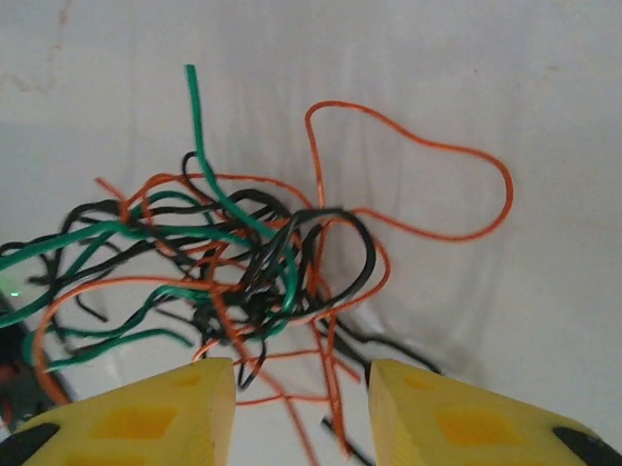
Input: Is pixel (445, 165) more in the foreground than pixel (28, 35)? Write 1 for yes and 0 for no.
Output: 1
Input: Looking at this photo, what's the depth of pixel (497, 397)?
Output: 74 millimetres
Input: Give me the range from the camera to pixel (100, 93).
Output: 221 millimetres
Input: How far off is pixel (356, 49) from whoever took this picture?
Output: 153 millimetres
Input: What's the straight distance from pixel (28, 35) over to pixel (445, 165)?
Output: 251 millimetres
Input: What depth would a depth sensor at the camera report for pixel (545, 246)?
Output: 134 millimetres
